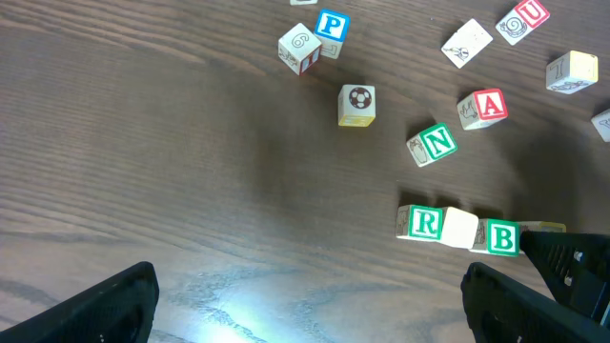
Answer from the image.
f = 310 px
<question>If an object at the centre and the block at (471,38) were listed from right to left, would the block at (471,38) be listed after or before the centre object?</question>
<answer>Before.</answer>
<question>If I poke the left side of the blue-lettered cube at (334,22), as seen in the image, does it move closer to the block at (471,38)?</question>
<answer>Yes.</answer>
